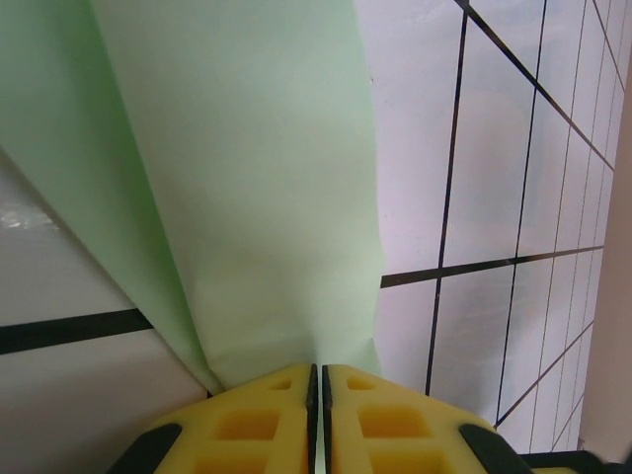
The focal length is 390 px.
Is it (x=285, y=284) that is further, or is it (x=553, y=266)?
(x=553, y=266)

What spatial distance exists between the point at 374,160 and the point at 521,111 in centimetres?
14.4

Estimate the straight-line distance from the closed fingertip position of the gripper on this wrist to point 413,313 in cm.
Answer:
5.7

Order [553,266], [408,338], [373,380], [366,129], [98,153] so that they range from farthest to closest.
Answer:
[553,266] > [408,338] > [366,129] > [373,380] > [98,153]

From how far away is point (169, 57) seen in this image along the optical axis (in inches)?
2.43

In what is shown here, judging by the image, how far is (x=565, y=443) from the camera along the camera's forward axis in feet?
1.489

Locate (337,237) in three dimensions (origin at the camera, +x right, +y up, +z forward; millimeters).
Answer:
(6, 0, 95)

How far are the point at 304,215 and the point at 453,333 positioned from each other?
11.3cm

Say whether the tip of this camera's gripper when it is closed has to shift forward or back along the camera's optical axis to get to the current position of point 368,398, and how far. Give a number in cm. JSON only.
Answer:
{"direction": "back", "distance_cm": 2.1}

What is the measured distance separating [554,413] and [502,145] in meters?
0.317

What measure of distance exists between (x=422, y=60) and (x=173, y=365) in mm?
114

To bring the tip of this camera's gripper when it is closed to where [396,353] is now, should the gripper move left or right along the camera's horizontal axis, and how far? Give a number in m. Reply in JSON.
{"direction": "right", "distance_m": 0.027}

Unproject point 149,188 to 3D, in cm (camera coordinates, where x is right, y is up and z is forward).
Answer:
(-2.7, 0.8, 6.4)

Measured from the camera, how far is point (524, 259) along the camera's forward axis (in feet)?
0.785

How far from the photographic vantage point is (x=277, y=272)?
83 mm

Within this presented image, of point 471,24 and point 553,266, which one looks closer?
point 471,24

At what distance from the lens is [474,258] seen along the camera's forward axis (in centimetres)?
17.7

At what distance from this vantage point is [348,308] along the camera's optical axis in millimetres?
102

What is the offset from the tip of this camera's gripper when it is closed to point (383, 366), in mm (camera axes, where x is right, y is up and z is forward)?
(21, -8, 34)

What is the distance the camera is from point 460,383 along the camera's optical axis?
182 mm

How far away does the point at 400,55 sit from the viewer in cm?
11.5

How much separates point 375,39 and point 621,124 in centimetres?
60.1

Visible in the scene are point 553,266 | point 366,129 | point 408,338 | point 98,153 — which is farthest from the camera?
point 553,266

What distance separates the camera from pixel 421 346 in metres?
0.147

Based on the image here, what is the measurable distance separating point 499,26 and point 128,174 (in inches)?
6.88

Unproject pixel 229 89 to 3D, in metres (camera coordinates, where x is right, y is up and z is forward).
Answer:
(-0.015, 0.027, 0.070)

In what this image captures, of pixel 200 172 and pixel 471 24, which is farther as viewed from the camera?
pixel 471 24
